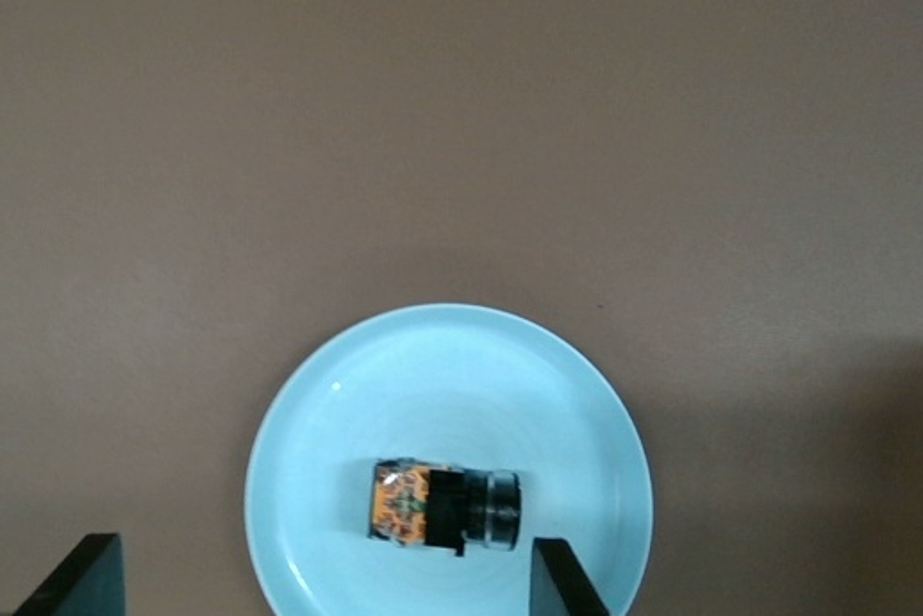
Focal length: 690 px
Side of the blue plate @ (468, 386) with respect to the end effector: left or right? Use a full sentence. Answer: The lateral correction needed for the blue plate is to the right.
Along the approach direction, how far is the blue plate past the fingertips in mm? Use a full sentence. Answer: The axial distance from the jaws to the blue plate is 172 mm.
